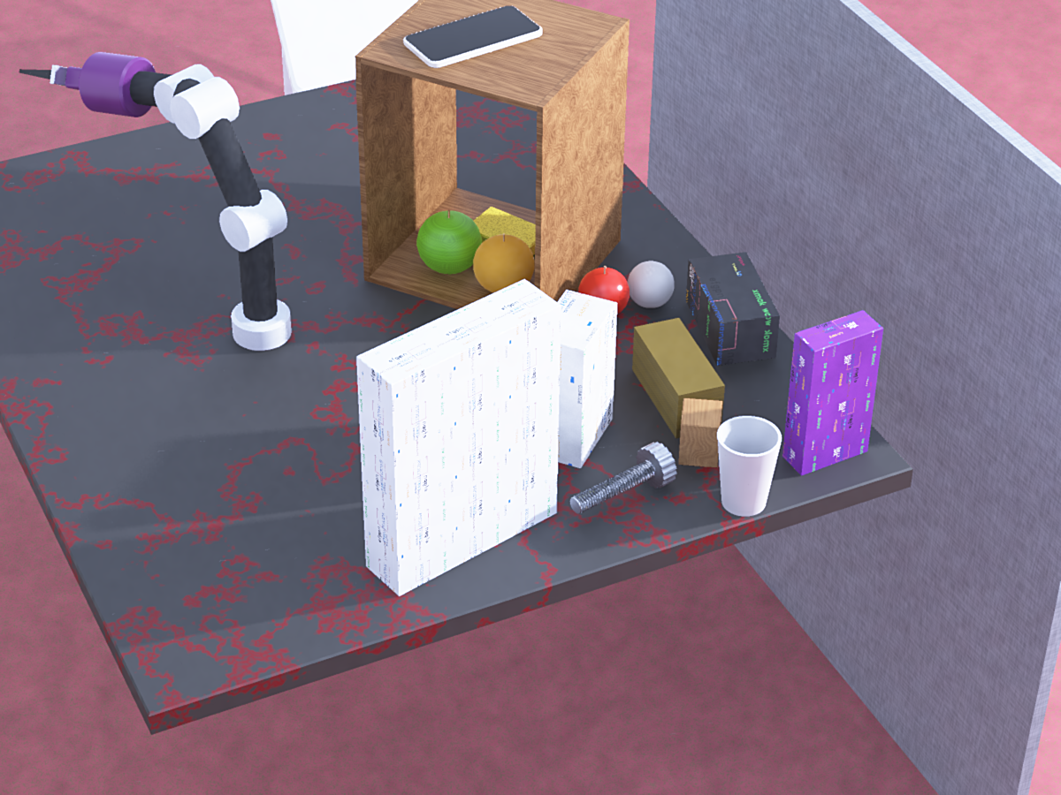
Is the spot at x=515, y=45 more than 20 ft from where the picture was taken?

No

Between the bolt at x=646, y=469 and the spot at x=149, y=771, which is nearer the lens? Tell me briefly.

the bolt at x=646, y=469

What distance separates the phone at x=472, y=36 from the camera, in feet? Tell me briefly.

Approximately 8.8 ft.

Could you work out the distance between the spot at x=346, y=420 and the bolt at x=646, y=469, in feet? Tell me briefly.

Approximately 1.2 ft.

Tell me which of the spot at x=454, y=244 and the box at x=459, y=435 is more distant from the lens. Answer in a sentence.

The farther one is the spot at x=454, y=244.

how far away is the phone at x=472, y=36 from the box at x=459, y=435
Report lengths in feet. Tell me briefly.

1.9 ft

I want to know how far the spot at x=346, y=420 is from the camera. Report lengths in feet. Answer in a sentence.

It's 8.7 ft away.

